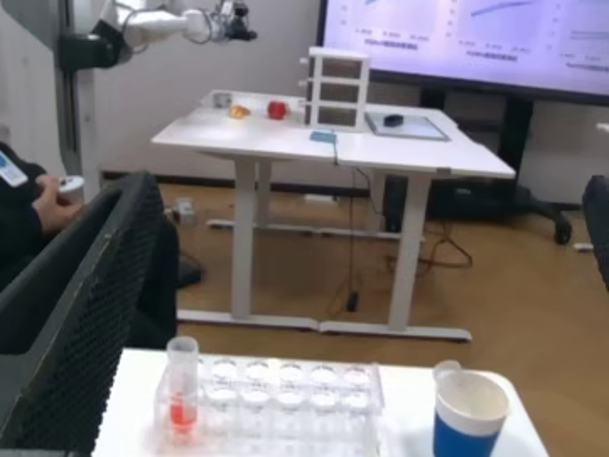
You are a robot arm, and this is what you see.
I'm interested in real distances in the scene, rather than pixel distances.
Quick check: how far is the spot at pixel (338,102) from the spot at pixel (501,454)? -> 1.66 meters
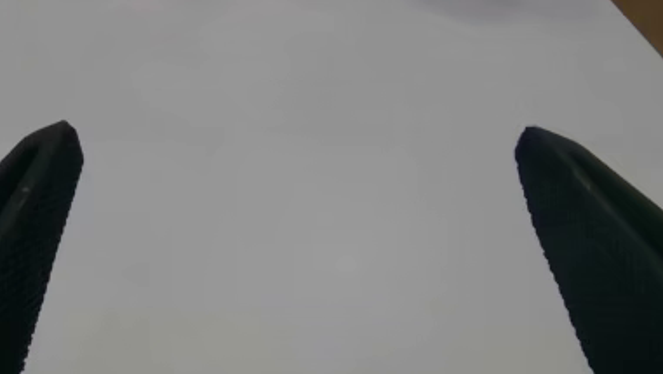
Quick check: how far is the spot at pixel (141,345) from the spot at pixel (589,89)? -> 0.34 meters
